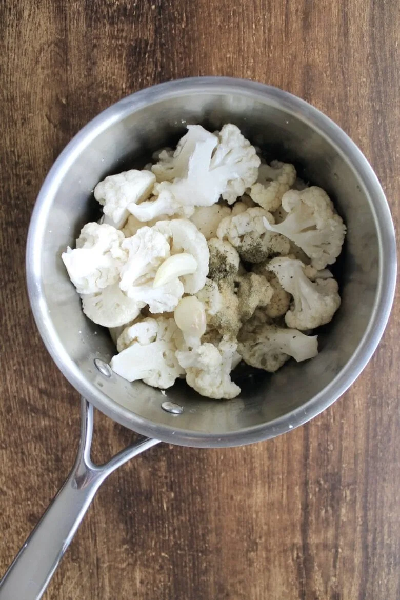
* **the white cauliflower at 201,173 len:** 7.5 cm
* **depth to the garlic clove at 191,317:** 38.6 cm
* **width of the pot interior in scene:** 18.9 cm
* **longest extent of the peeled garlic clove at 174,268:** 2.6 cm
